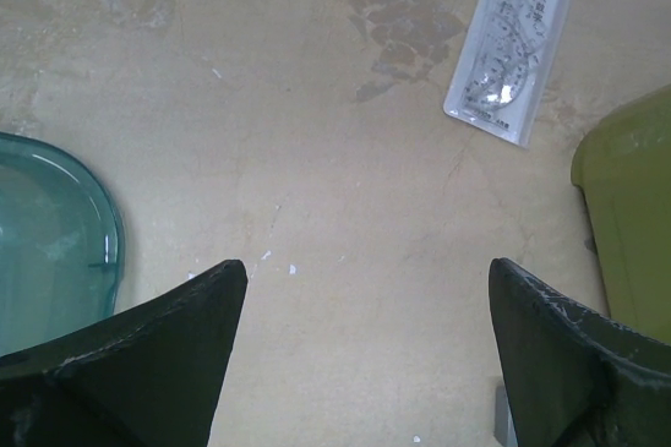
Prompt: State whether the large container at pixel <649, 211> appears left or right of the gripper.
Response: Right.

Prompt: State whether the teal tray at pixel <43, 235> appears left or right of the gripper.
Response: Left.

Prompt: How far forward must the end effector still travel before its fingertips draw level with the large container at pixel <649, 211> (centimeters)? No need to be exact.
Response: 12 centimeters.

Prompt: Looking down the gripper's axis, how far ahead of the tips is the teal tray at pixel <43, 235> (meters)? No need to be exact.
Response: 0.11 meters.

